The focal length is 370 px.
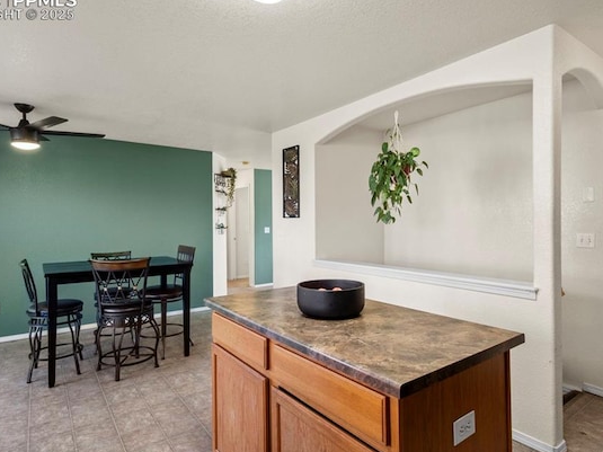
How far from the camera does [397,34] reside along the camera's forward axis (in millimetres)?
2166

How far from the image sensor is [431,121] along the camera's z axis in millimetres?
3807

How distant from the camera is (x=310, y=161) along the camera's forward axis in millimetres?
3889

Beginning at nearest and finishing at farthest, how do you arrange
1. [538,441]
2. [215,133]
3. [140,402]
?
[538,441] → [140,402] → [215,133]

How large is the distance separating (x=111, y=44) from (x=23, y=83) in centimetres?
116

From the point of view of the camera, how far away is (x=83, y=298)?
452cm

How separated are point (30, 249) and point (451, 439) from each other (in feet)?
15.7

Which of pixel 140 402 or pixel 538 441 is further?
pixel 140 402

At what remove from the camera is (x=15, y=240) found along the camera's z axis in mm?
4155

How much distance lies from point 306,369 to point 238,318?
49 centimetres

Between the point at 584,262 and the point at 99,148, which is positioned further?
the point at 99,148

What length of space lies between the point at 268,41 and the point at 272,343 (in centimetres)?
177

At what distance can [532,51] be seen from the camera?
2.15m

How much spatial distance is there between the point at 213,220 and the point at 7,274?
8.37 feet

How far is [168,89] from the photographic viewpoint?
300 centimetres

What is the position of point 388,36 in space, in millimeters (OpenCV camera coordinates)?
(522, -1141, 2195)

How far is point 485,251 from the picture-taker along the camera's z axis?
3.30m

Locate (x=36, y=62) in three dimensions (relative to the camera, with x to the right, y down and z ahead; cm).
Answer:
(-179, -111, 244)

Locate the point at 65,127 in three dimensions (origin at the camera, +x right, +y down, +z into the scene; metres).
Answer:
(-2.72, -1.13, 4.16)

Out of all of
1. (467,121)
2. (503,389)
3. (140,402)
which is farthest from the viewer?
(467,121)

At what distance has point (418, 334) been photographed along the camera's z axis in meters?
1.39

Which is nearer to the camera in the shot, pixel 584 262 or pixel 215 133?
pixel 584 262

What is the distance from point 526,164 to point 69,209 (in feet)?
16.1
